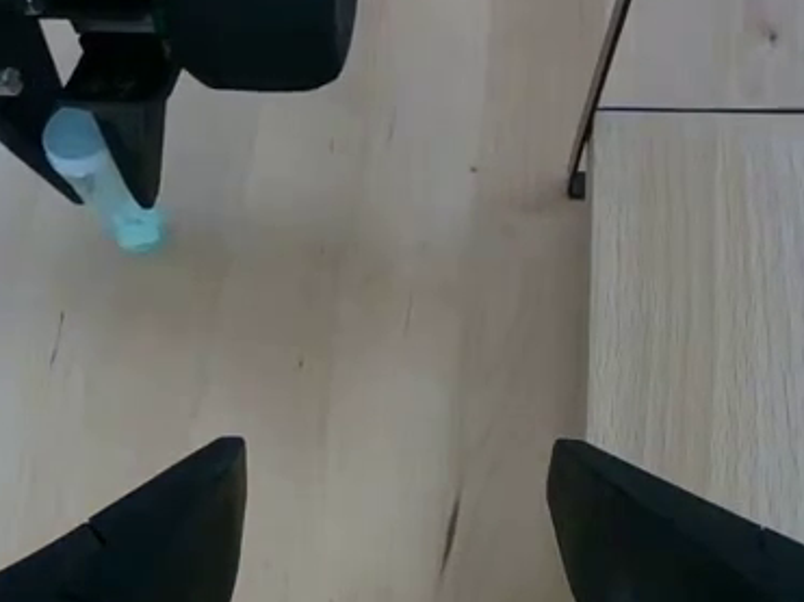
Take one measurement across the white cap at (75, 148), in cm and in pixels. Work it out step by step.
Real span: about 2.5 cm
Opposite edges: (58, 109), (87, 175)
Span in pixels = sqrt((87 - 58)^2 + (175 - 109)^2) = 72 px
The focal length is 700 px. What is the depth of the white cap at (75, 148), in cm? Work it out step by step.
Distance = focal length * real span / span in pixels = 700 * 2.5 / 72 = 24.3 cm
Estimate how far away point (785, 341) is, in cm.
20.1
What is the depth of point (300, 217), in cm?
28.7
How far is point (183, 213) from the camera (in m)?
0.296
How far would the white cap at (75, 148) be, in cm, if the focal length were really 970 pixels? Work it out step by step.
Distance = focal length * real span / span in pixels = 970 * 2.5 / 72 = 33.7 cm
